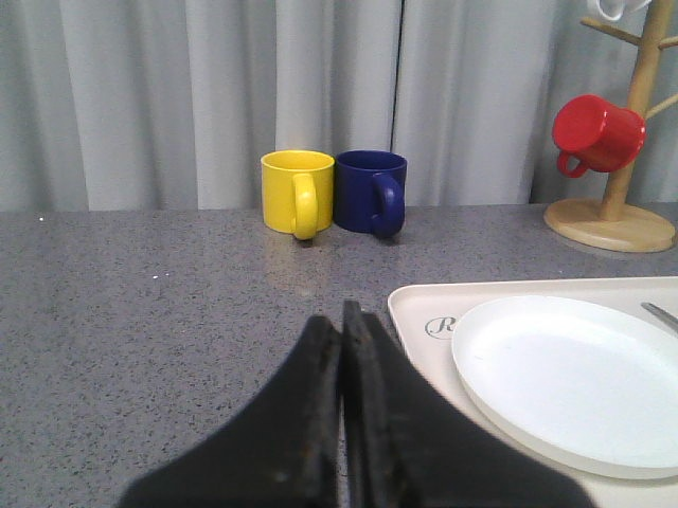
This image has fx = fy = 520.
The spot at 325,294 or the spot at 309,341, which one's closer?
spot at 309,341
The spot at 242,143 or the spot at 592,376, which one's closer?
spot at 592,376
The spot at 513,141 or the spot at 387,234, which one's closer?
spot at 387,234
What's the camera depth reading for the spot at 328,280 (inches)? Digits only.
20.4
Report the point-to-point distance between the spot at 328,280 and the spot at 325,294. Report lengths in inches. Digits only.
1.0
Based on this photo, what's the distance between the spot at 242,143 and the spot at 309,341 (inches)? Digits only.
23.4
